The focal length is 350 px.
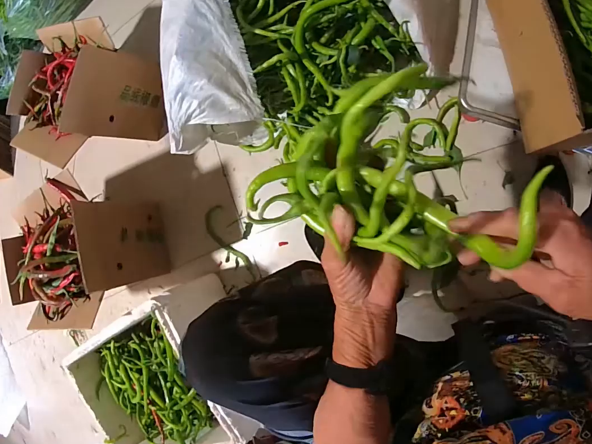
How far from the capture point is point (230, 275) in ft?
2.724

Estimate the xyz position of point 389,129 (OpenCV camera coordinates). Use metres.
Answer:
(0.185, -0.191, 0.672)

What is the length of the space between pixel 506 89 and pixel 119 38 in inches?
42.39

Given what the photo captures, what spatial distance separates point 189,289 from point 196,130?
347 millimetres

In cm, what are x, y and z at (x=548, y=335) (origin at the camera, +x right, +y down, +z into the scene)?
(31.8, 13.9, 33.5)

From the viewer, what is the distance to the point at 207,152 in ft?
2.700

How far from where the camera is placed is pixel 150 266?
2.643 feet

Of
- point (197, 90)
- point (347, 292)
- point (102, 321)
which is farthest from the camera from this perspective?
point (102, 321)

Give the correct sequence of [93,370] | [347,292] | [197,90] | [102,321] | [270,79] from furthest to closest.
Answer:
1. [102,321]
2. [93,370]
3. [270,79]
4. [197,90]
5. [347,292]

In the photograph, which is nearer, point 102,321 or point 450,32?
point 450,32

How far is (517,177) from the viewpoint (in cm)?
59.2

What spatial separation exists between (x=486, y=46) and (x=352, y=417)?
63.4 cm

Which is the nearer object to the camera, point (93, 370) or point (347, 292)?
point (347, 292)

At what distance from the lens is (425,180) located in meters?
0.676

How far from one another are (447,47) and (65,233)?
2.938 feet

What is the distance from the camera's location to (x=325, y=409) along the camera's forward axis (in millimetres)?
320

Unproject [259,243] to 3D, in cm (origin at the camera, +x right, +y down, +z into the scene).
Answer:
(-8.6, 4.9, 81.1)

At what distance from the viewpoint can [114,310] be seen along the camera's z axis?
1.002 meters

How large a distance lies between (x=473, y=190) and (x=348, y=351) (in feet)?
1.597

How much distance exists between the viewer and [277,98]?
0.735 m

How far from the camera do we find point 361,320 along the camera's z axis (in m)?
0.312

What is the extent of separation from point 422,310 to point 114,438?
37.00 inches
